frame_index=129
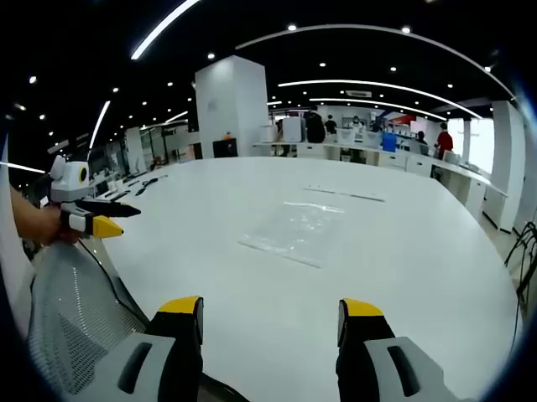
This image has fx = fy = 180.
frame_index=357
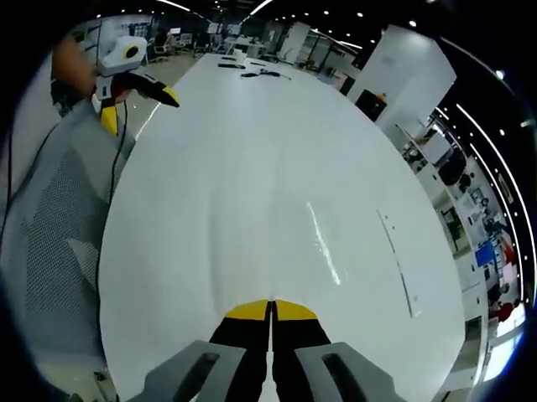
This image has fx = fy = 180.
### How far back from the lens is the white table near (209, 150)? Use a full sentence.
In this image, the depth of the white table near (209, 150) is roughly 12.8 inches.

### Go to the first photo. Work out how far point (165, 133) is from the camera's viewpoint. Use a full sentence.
Relative to the camera, point (165, 133) sits at a depth of 215.5 inches.

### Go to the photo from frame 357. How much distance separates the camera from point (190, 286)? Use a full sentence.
In camera coordinates, point (190, 286) has a depth of 7.7 inches.

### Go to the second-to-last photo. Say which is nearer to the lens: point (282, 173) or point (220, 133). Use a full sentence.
Looking at point (282, 173) and point (220, 133), what sits nearer the lens is point (282, 173).

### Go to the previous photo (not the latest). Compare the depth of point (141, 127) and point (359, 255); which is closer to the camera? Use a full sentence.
Of point (141, 127) and point (359, 255), the shallower in depth is point (359, 255).

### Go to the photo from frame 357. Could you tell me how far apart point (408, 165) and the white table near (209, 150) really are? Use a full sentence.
The straight-line distance between point (408, 165) and the white table near (209, 150) is 41.0 inches.

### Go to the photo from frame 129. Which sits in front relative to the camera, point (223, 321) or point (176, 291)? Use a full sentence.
Between point (223, 321) and point (176, 291), the one that comes first in depth is point (223, 321).

